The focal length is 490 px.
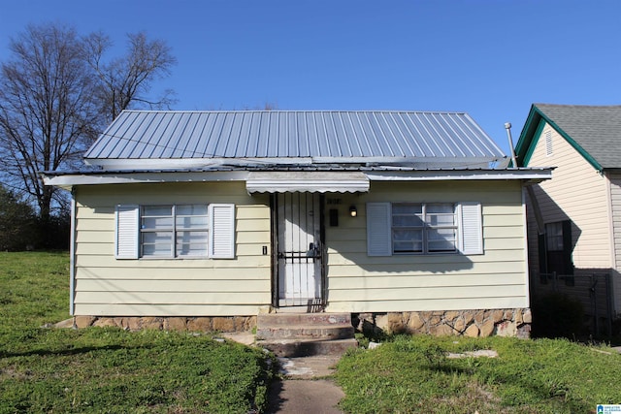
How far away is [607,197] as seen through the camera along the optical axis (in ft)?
38.1

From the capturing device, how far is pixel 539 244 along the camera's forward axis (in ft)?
47.9

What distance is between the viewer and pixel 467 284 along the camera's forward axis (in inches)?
355

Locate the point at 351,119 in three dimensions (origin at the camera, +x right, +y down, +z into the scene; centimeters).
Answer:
(100, -213, 1202)

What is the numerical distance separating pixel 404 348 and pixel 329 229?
2576 mm

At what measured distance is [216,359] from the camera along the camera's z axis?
636cm

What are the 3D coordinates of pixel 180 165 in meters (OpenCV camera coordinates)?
(-2.55, -0.82, 9.73)

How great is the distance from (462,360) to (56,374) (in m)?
5.24

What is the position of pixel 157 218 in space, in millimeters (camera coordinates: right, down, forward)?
(-2756, 210, 8906)

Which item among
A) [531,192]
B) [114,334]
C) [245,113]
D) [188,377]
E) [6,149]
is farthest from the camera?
[6,149]

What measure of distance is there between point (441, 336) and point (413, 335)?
0.47 metres

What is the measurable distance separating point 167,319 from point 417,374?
186 inches

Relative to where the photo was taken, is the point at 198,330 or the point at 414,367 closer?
the point at 414,367

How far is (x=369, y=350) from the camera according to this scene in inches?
290

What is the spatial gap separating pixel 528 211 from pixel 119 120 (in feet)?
38.9

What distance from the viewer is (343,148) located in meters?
10.3

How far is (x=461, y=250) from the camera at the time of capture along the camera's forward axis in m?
9.05

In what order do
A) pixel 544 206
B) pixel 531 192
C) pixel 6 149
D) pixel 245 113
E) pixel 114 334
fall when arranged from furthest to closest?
1. pixel 6 149
2. pixel 544 206
3. pixel 245 113
4. pixel 531 192
5. pixel 114 334

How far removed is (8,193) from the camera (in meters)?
21.6

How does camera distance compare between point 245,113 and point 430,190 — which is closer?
point 430,190

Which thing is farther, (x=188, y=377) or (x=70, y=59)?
(x=70, y=59)

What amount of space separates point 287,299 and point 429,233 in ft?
9.41

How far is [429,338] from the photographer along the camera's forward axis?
846cm
